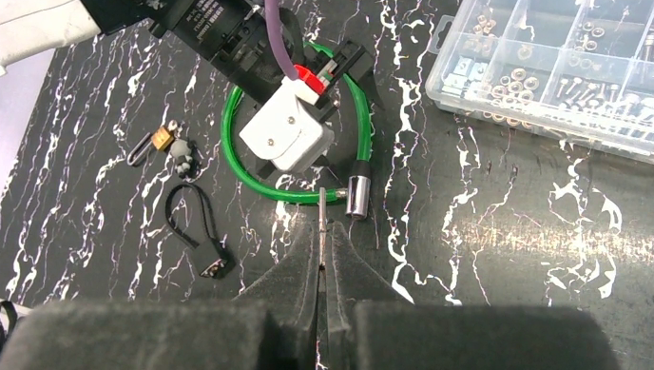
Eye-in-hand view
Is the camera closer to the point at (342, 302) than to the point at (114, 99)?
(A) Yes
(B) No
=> A
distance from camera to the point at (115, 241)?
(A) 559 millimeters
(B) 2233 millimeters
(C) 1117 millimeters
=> A
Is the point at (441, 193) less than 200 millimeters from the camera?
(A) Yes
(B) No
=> B
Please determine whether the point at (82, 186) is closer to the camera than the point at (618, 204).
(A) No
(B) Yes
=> A
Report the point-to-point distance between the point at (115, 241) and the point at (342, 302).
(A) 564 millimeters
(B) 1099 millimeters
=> A
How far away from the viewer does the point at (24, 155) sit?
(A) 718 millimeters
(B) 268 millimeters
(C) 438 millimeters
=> A
